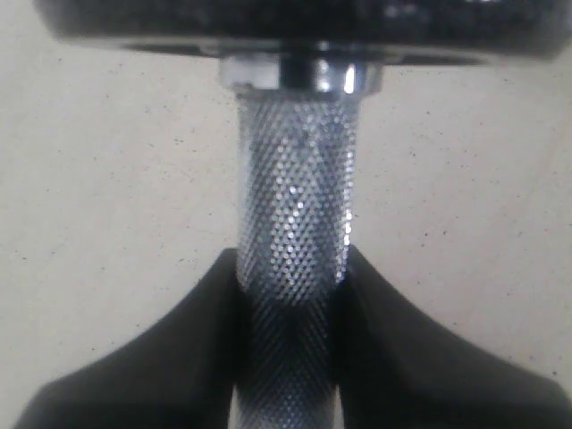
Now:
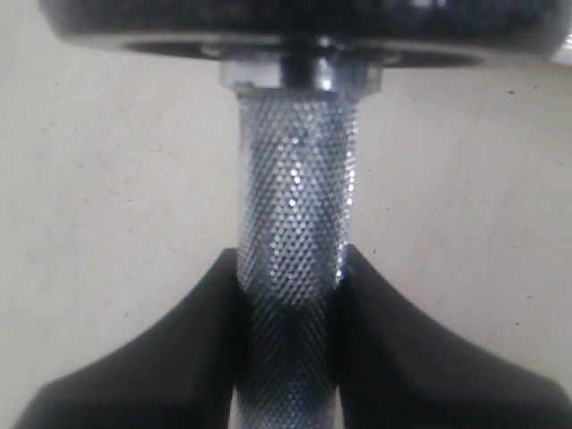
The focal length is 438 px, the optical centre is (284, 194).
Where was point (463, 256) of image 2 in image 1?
[544, 249]
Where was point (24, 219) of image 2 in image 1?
[90, 156]
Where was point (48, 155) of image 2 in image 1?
[118, 96]
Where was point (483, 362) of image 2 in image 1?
on the gripper
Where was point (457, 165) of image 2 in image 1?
[549, 152]
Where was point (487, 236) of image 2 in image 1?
out of view
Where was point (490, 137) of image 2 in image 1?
out of view
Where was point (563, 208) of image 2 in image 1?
out of view
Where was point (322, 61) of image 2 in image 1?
moved
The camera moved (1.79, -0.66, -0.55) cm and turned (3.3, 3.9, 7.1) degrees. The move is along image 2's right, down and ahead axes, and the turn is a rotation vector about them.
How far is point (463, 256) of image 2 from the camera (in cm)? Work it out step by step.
Same point in image 1: (544, 249)
Lens distortion: small
With the camera's turn undone = (544, 249) rotated by (-3.3, -3.9, -7.1) degrees = (513, 242)
Shift in x = 513 − 463 = 50 px
Pixels from centre = 513 − 284 = 229 px
Depth = (focal length × move right − pixels from centre × move ahead) ÷ shift = (438 × 1.79 − 229 × (-0.55)) ÷ 50 = (784.02 − (-125.95)) ÷ 50 = 909.97 ÷ 50 = 18.2 cm
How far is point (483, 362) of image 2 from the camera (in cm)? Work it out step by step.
Same point in image 1: it moves with the camera, so can't triangulate
Depth by eye ≈ 6.8 cm
